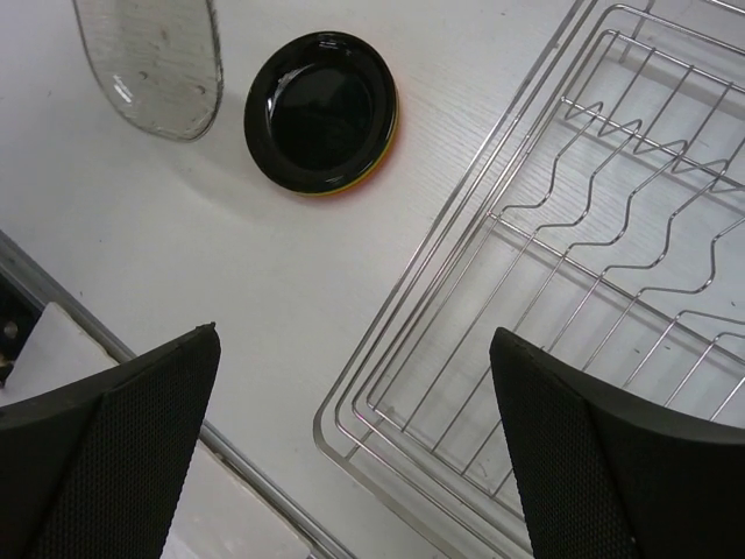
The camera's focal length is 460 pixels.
* **estimated width of the black plate:** 14.8 cm.
* **estimated depth of the rack:** 37.7 cm.
* **the black plate z-depth:** 43.1 cm.
